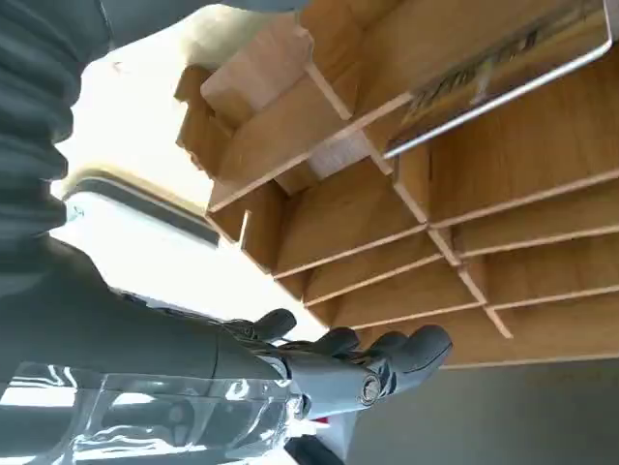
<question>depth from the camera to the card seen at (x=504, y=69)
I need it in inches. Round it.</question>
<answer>4 inches from the camera.</answer>
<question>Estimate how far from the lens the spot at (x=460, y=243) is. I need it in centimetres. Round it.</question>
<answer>17 centimetres.</answer>
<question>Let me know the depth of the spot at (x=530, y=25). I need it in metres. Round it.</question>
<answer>0.11 metres from the camera.</answer>
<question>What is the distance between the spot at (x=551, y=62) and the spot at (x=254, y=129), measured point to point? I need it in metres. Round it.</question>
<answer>approx 0.16 metres</answer>
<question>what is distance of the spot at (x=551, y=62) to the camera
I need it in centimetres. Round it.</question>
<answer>I'd say 8 centimetres.</answer>
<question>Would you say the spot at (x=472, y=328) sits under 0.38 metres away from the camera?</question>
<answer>yes</answer>
